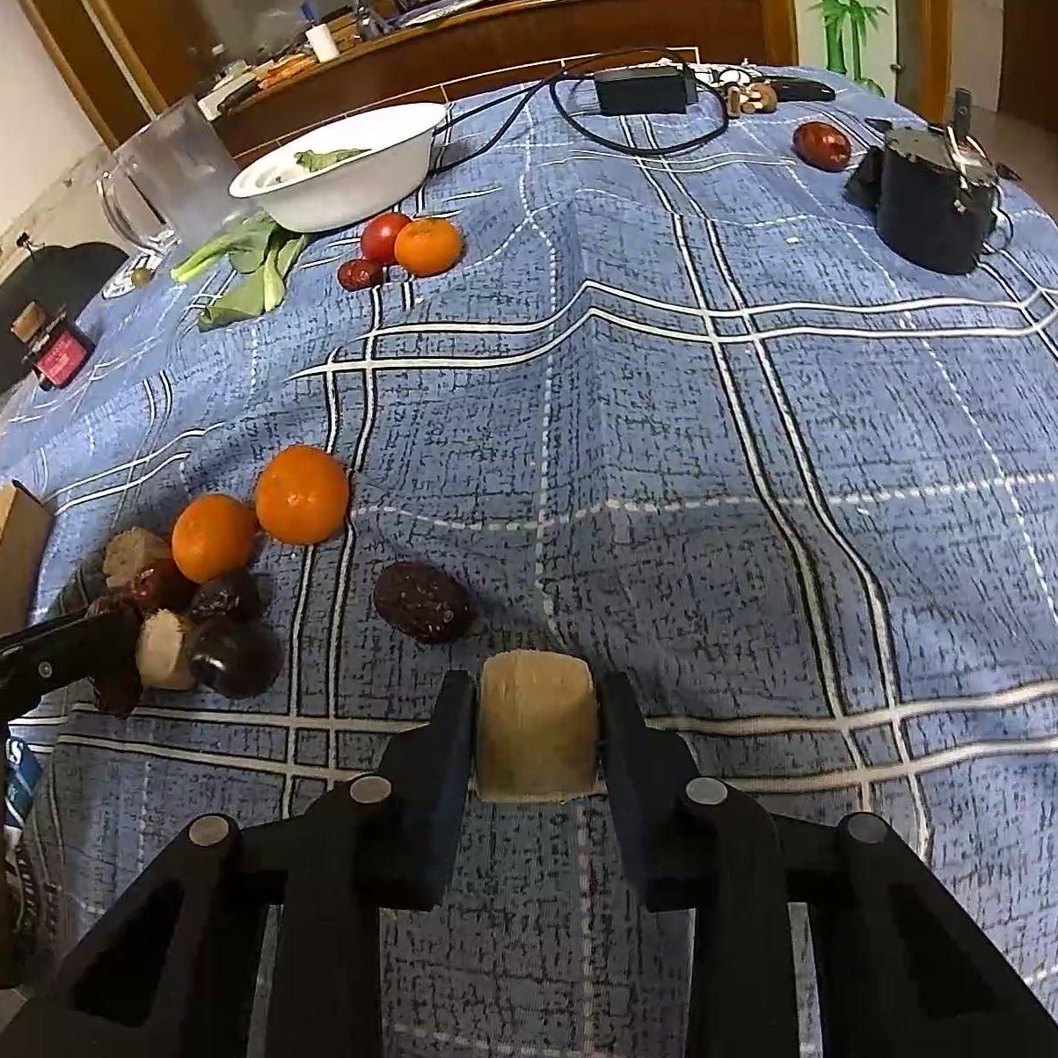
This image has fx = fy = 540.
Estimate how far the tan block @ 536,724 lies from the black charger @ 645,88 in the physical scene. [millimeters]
427
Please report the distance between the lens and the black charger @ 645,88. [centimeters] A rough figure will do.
29
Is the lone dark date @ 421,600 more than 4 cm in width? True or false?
False.
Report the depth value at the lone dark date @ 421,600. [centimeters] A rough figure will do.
14
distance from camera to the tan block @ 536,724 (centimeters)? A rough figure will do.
10
